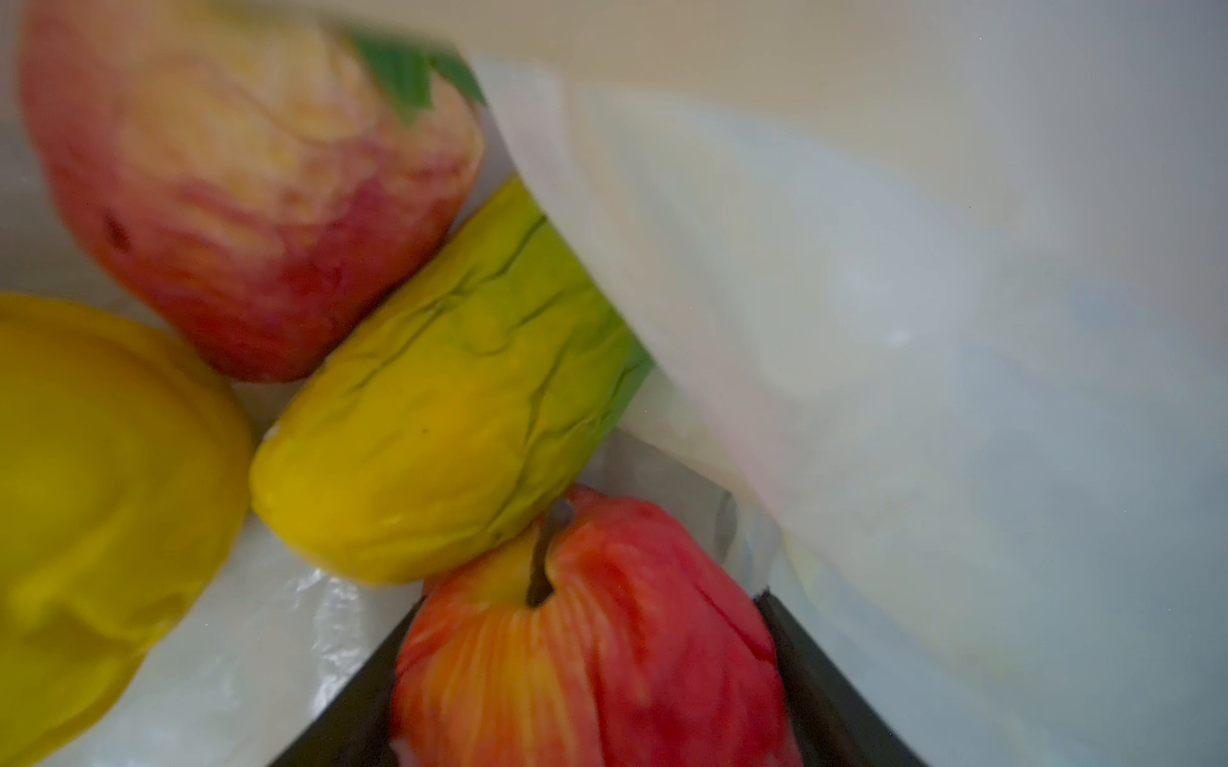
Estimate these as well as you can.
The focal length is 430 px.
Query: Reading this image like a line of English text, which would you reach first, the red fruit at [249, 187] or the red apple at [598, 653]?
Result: the red fruit
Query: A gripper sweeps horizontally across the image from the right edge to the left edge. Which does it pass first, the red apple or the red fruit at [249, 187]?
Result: the red apple
